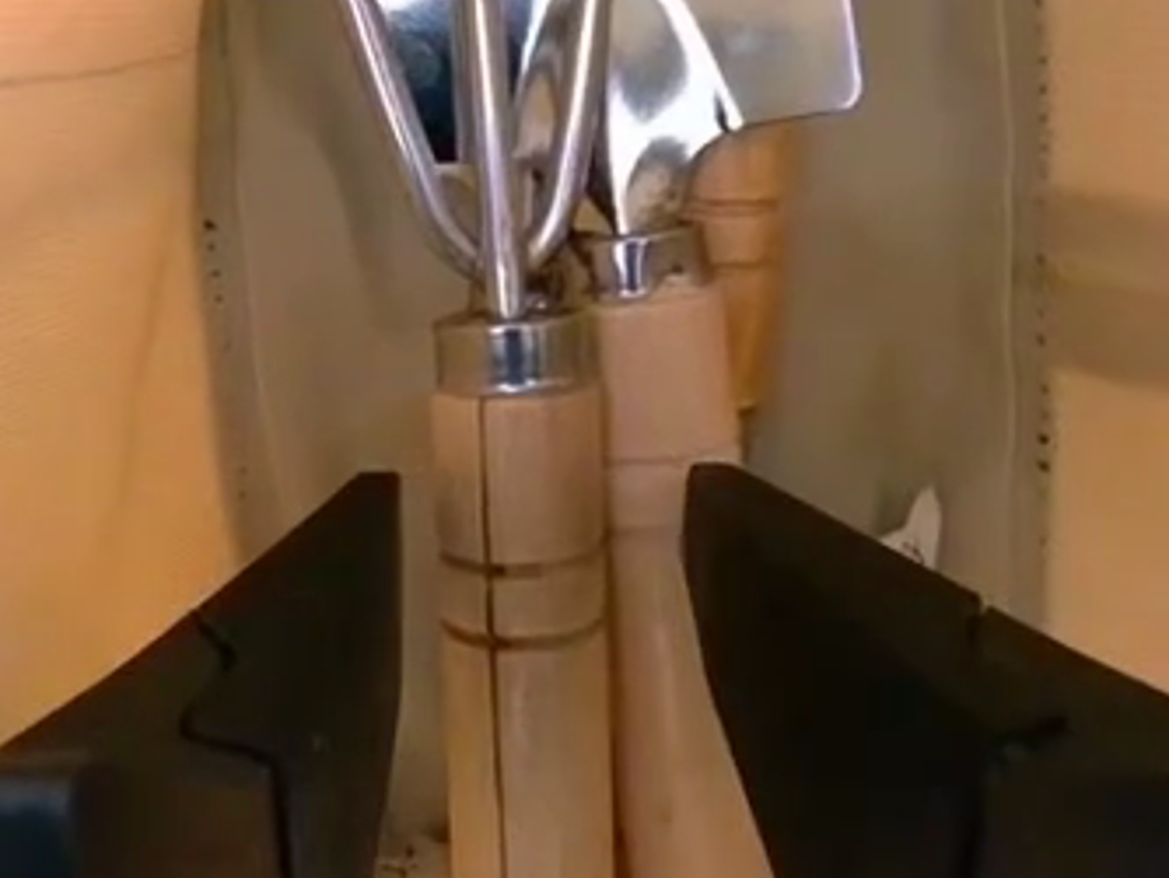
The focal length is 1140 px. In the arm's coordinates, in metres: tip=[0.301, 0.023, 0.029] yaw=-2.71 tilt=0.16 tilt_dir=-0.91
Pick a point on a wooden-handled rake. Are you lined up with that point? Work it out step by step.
Wooden-handled rake: at (512, 369)
Where the gripper would land: (533, 506)
Error right in the picture ≈ -0.003 m
Error up in the picture ≈ 0.016 m
Picture right, in the arm's axes = (cos(yaw), sin(yaw)) = (cos(-2.71), sin(-2.71)) = (-0.908, -0.418)
Picture up, in the arm's axes = (-sin(yaw), cos(yaw)) = (0.418, -0.908)
Move = error right · picture right + error up · picture up = -0.003 · (-0.908, -0.418) + 0.016 · (0.418, -0.908) = (0.009, -0.013) m
Goal = tip + move = (0.301, 0.023) + (0.009, -0.013) = (0.310, 0.010) m
Distance to move = √(0.009² + (-0.013)²) = 0.016 m
Lined up (within 0.02 m)? 0.016 < 0.02, so yes
